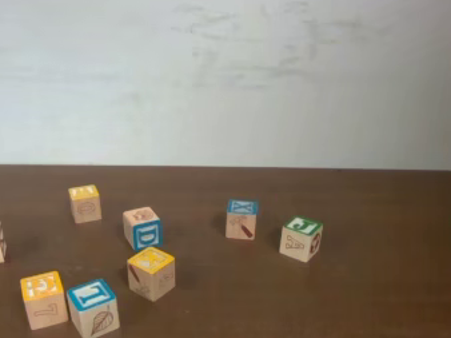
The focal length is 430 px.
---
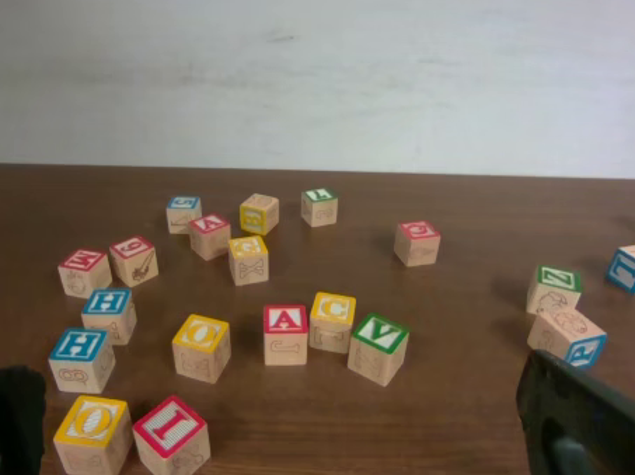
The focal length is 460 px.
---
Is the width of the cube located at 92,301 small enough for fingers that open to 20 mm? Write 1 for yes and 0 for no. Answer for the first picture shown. 0
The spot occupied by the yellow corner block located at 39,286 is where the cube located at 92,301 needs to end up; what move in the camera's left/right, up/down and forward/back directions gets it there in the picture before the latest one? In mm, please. left: 45 mm, up: 9 mm, forward: 14 mm
